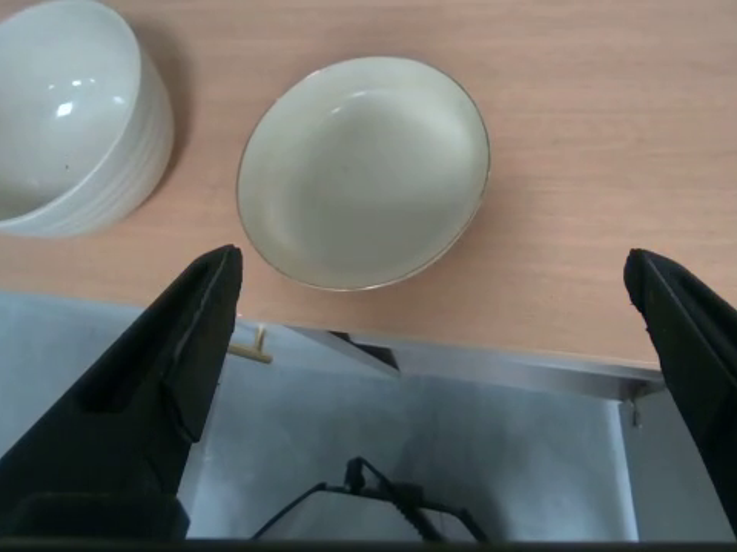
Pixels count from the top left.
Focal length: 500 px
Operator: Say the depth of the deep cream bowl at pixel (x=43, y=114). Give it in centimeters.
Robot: around 34.9 centimetres
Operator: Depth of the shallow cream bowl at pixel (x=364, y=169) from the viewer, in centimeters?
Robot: around 29.7 centimetres
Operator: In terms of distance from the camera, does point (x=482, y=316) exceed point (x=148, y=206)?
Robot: nope
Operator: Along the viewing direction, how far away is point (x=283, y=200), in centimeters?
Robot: around 30.3 centimetres
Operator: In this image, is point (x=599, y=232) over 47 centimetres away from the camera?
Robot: nope
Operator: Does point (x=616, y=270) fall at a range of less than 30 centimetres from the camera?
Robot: yep
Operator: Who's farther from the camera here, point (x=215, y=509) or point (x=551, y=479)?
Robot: point (x=215, y=509)
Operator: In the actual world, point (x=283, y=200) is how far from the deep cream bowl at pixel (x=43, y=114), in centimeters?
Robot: around 18.5 centimetres
